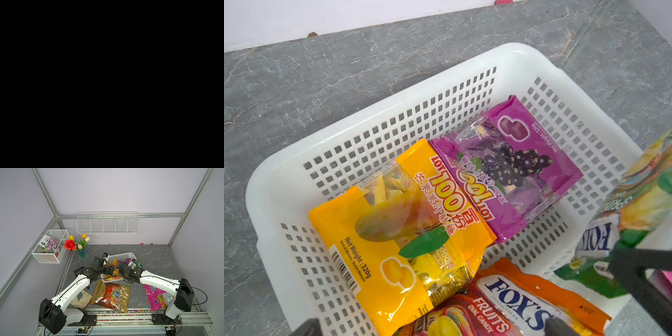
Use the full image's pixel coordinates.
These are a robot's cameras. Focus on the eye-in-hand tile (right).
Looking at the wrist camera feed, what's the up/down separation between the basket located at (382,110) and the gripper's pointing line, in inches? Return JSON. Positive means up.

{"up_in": 2}

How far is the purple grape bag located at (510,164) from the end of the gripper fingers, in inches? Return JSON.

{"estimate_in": 9}

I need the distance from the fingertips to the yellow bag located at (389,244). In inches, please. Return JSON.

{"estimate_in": 5}

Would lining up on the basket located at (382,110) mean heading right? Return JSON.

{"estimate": false}

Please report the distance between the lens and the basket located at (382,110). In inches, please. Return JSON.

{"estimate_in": 9}

